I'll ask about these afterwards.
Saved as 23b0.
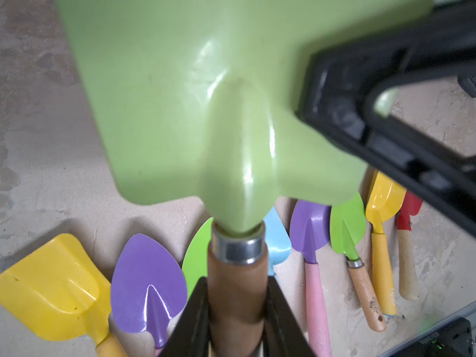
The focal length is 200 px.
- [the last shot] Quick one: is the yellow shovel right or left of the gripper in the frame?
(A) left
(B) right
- (A)
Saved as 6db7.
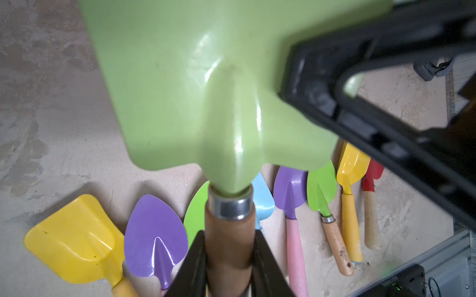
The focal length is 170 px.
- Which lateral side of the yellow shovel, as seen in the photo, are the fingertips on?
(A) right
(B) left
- (A)
